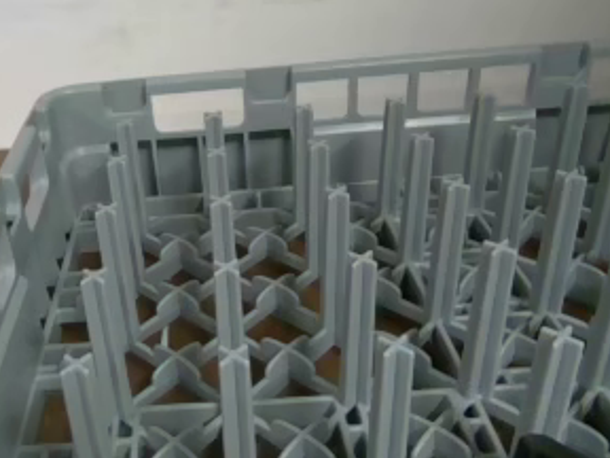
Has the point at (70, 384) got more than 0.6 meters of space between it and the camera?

no

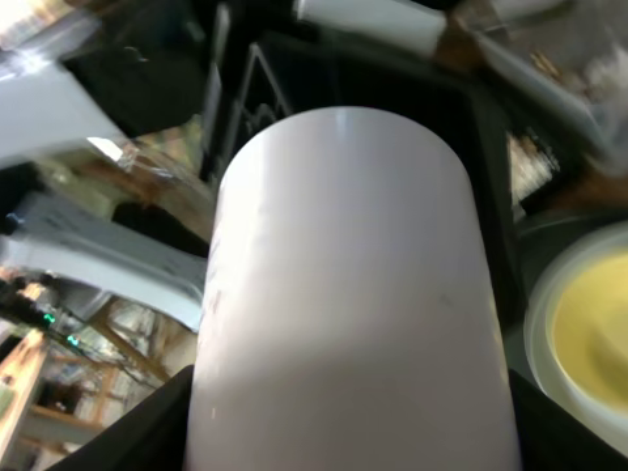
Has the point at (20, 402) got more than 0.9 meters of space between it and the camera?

yes

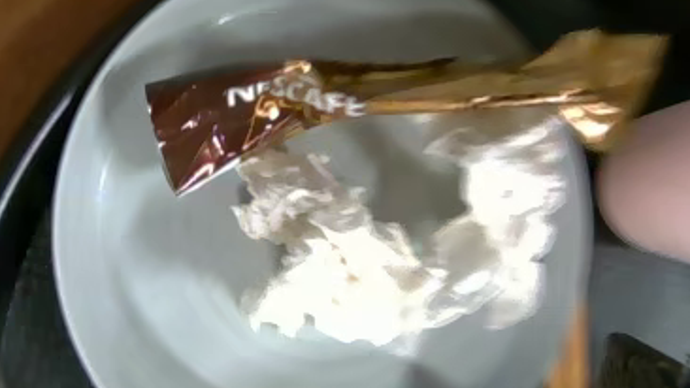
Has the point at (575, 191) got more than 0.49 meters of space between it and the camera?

no

